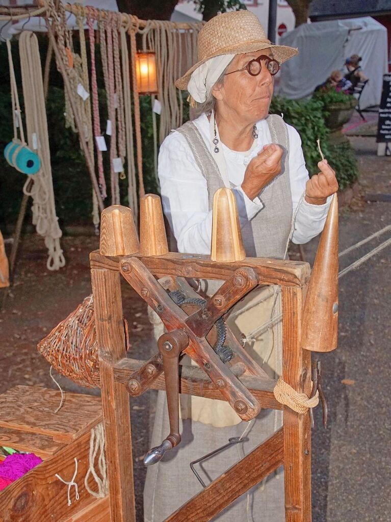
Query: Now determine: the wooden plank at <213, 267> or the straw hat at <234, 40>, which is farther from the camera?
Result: straw hat
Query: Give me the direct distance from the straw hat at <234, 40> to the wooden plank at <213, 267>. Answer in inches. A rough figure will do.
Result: 29
